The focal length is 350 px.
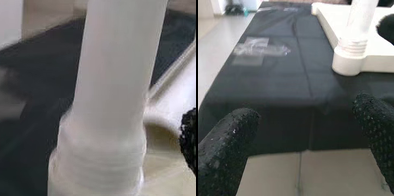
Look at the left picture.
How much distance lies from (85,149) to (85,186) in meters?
0.02

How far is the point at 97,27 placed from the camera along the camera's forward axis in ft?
0.43

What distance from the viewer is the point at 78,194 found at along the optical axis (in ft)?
0.52

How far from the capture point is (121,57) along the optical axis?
13.4cm

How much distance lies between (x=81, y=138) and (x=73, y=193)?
0.087ft

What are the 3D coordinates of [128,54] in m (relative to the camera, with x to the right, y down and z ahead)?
(0.011, -0.017, 0.134)

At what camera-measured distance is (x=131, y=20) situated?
0.420ft

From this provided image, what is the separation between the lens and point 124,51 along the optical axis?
0.437ft

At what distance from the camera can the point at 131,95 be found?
0.14 meters

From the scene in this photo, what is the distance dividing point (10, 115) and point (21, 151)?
50 mm

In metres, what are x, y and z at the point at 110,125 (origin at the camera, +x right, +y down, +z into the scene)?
(0.005, 0.011, 0.148)

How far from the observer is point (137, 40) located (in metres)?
0.13

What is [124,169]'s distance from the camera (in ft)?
0.51

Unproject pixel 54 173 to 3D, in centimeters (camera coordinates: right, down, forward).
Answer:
(-2.1, 3.6, 16.3)

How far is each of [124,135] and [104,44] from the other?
4.1 centimetres

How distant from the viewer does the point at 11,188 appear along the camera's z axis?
0.20 m

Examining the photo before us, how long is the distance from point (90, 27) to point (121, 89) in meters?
0.03
